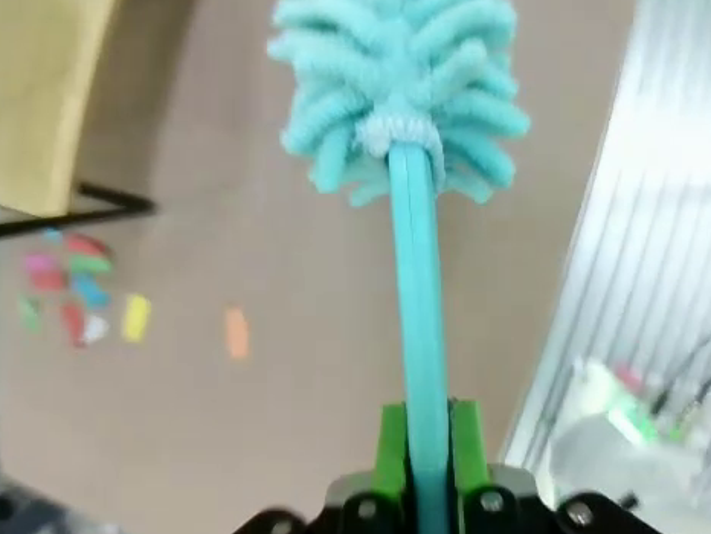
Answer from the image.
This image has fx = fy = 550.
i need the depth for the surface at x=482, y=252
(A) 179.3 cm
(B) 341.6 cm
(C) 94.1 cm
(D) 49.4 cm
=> D
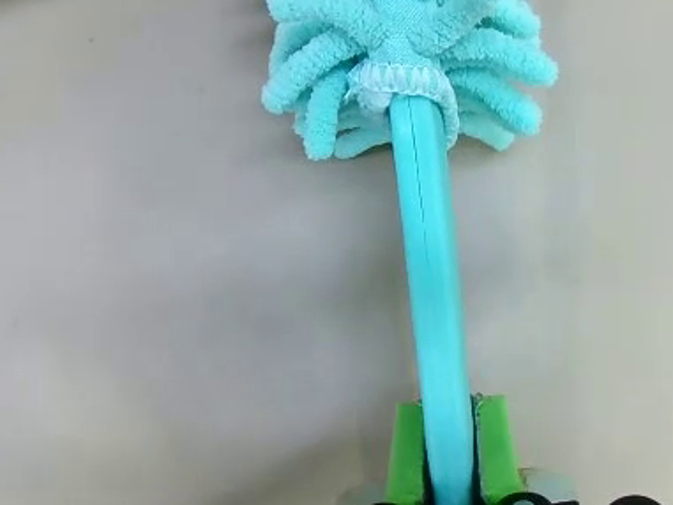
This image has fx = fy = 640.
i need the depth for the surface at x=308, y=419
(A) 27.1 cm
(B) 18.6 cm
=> B
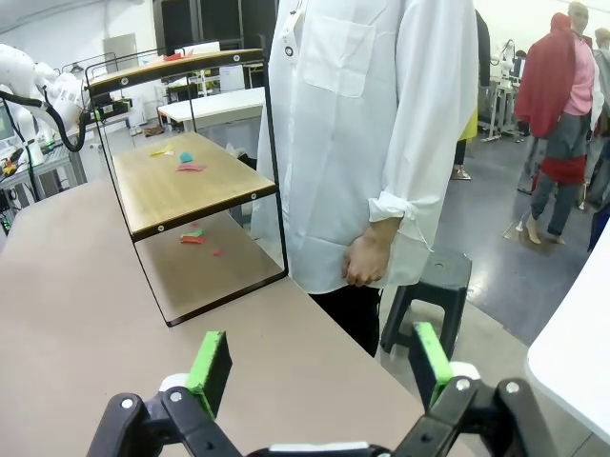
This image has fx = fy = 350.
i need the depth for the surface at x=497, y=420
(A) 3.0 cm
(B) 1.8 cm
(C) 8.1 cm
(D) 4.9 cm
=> C
